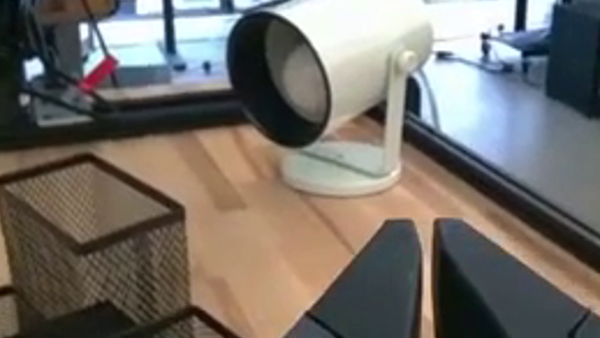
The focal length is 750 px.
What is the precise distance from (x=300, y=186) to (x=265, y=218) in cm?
5.8

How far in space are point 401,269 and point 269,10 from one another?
496 mm

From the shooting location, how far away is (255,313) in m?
0.457

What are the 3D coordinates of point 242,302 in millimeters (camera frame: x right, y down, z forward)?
(-34, 81, 472)

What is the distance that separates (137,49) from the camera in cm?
416.9

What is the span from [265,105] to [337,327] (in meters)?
0.541

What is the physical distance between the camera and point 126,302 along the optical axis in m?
0.351

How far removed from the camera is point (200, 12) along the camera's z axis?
4407 mm

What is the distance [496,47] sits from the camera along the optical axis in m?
4.369

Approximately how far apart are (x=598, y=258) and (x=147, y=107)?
18.80 inches

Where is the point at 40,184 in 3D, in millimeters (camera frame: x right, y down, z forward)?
(-134, 7, 408)

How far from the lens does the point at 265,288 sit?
0.486m

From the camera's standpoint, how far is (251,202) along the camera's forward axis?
0.610 m

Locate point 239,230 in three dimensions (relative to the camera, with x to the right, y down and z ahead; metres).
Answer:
(-0.042, 0.044, 0.561)

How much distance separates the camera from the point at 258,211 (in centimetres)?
59.1

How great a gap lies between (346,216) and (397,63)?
0.123 m

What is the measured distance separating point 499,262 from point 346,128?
67.1 centimetres

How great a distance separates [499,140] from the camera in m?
3.241
